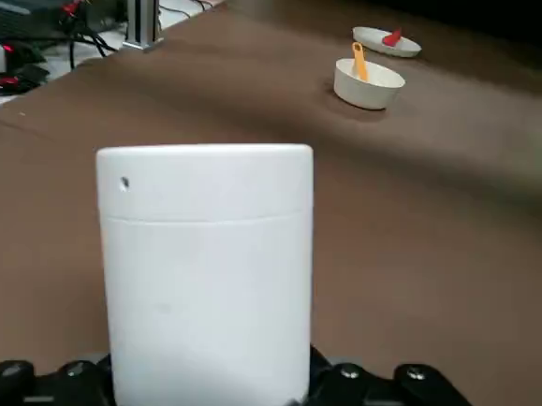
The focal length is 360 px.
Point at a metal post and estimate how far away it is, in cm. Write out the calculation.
Position in the image: (143, 24)
Edge pixels: (128, 15), (157, 16)
Apparent size = √((157 − 128)² + (16 − 15)²) = 29 px
True size ≈ 4.7 cm
Depth = focal length × true size / apparent size = 360 × 4.7 / 29 = 58.3 cm
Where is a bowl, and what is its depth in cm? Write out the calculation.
Position in the image: (372, 94)
Edge pixels: (335, 74), (395, 94)
Apparent size = √((395 − 335)² + (94 − 74)²) = 63 px
True size ≈ 10.3 cm
Depth = focal length × true size / apparent size = 360 × 10.3 / 63 = 58.9 cm
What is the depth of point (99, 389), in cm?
9.6
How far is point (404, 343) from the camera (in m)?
0.268
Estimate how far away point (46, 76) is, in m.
0.493
